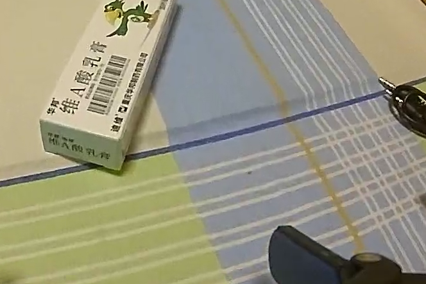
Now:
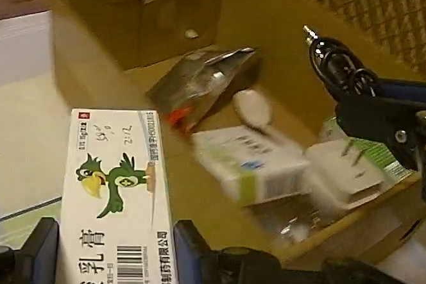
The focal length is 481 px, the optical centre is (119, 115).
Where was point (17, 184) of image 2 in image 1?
[385, 51]
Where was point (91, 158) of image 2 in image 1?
moved
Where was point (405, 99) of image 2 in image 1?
moved
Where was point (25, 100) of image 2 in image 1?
out of view
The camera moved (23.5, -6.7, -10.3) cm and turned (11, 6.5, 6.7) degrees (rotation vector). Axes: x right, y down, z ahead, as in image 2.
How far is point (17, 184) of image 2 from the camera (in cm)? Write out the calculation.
Same point in image 1: (385, 51)
Lens distortion: too large to triangulate
Depth ≈ 41.6 cm
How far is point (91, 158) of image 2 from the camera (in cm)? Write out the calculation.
Same point in image 1: it moved, so can't triangulate
Depth ≈ 18.0 cm
